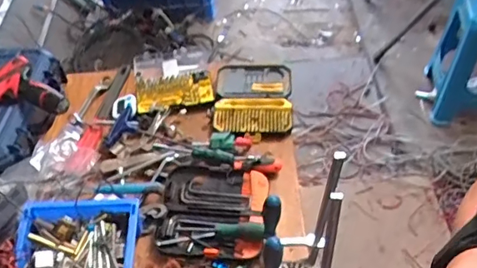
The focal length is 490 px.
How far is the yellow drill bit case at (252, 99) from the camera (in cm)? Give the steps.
Opposite edges: (213, 105), (292, 105)
True span ≈ 19.4 cm
Span in the image = 292 − 213 = 79 px
Depth = focal length × true span ÷ span in the image = 490 × 19.4 ÷ 79 = 120.3 cm
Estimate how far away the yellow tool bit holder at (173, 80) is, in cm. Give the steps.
Opposite edges: (135, 92), (212, 80)
True span ≈ 20.4 cm
Span in the image = √((212 − 135)² + (92 − 80)²) = 78 px
Depth = focal length × true span ÷ span in the image = 490 × 20.4 ÷ 78 = 128.2 cm
